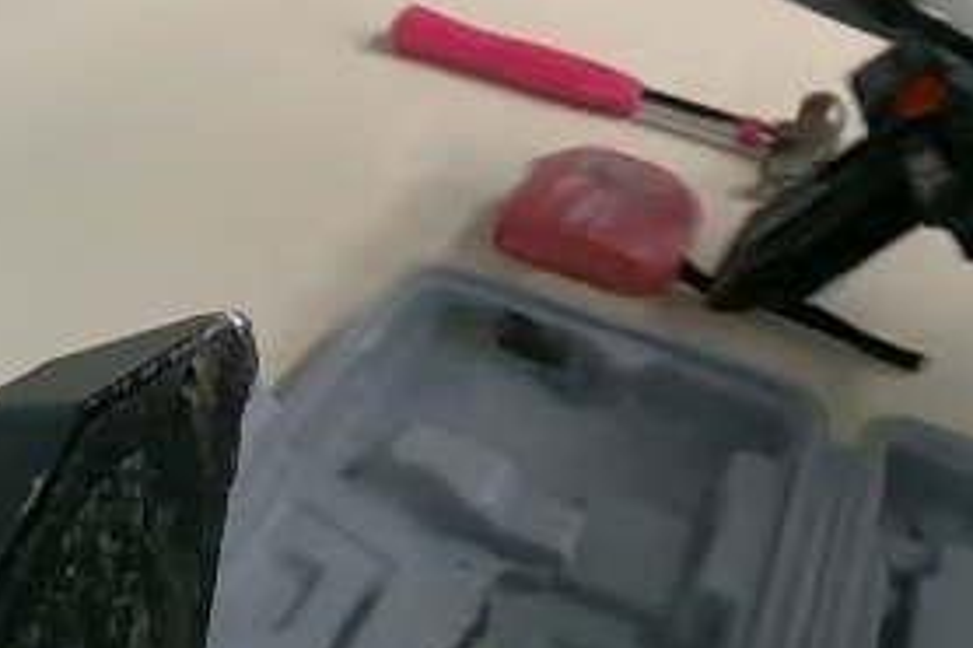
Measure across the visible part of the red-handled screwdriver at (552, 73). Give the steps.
Actual span ≈ 14.8 cm
Opposite edges: (395, 25), (769, 141)
Span in pixels = √((769 - 395)² + (141 - 25)²) = 392 px
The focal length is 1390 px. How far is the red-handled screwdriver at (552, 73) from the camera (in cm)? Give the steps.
Distance = focal length · actual span / span in pixels = 1390 · 14.8 / 392 = 52.5 cm
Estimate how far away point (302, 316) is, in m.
0.360
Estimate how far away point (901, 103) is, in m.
0.381
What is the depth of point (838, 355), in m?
0.386
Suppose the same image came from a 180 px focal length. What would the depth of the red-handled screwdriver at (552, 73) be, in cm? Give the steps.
Distance = focal length · actual span / span in pixels = 180 · 14.8 / 392 = 6.8 cm
